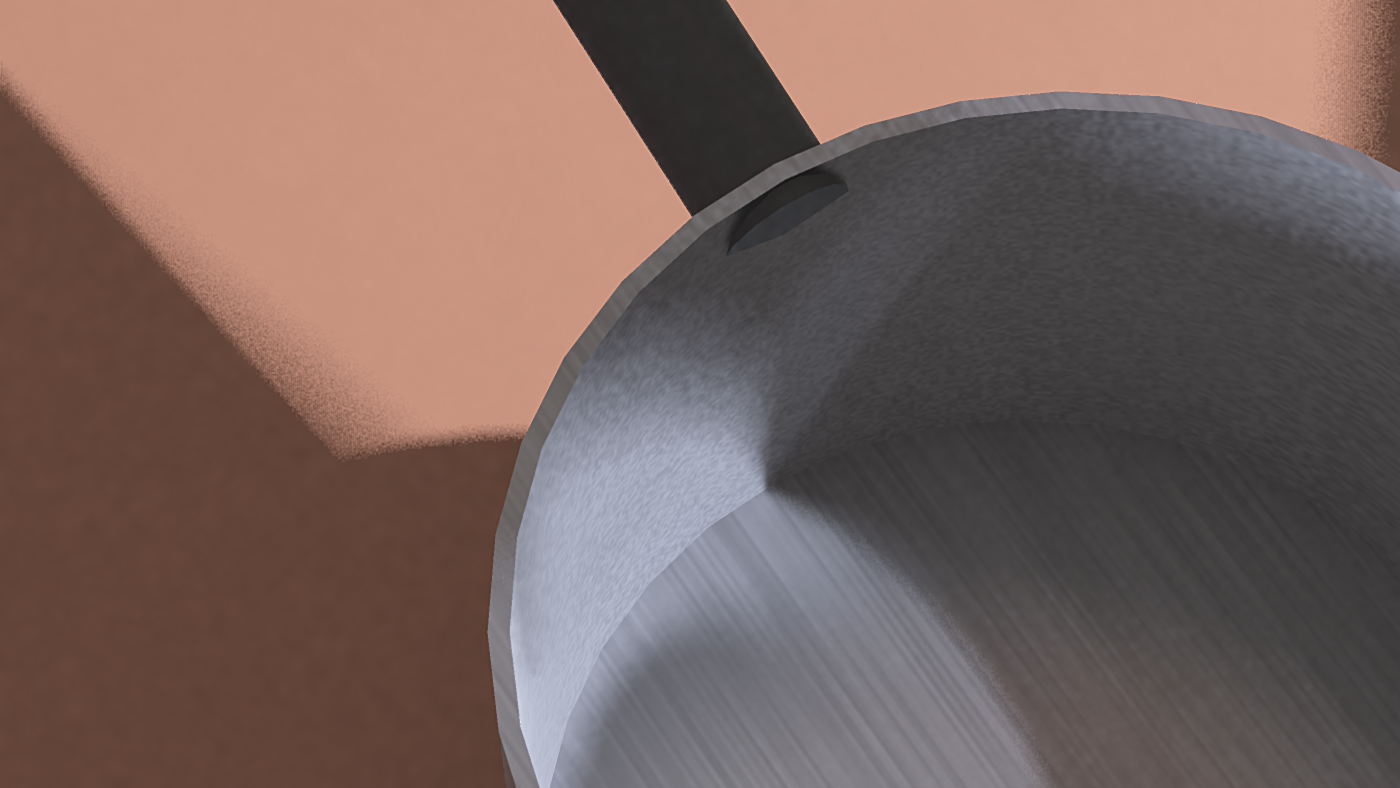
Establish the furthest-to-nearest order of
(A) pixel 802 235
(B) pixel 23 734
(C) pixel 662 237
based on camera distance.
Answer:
(C) pixel 662 237, (B) pixel 23 734, (A) pixel 802 235

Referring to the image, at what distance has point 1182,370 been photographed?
0.637 metres

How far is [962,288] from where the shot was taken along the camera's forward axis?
61.9 centimetres

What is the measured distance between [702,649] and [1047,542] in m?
0.060

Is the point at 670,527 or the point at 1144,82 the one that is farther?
the point at 1144,82

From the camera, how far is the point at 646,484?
613 millimetres

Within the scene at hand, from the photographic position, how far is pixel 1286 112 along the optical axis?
69.3 cm

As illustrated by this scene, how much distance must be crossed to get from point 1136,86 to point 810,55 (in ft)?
0.188

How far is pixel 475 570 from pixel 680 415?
0.194 feet

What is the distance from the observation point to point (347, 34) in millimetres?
697

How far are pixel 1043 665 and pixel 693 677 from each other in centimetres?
5.6

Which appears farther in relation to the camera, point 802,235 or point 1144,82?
point 1144,82

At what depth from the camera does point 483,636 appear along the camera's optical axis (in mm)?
641

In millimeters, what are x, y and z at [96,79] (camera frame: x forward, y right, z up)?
(692, -105, 55)

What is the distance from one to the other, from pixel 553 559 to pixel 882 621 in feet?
0.257

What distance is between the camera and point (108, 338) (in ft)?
2.187

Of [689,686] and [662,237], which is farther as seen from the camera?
[662,237]

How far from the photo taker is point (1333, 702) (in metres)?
0.634

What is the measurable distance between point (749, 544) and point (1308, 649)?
0.092 metres

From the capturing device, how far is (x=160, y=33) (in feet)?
2.285

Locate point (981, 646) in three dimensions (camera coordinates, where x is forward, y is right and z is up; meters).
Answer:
(0.637, 0.045, -0.041)

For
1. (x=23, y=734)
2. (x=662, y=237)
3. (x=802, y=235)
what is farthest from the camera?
(x=662, y=237)

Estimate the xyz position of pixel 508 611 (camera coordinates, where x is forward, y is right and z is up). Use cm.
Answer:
(53.8, -2.6, -3.0)
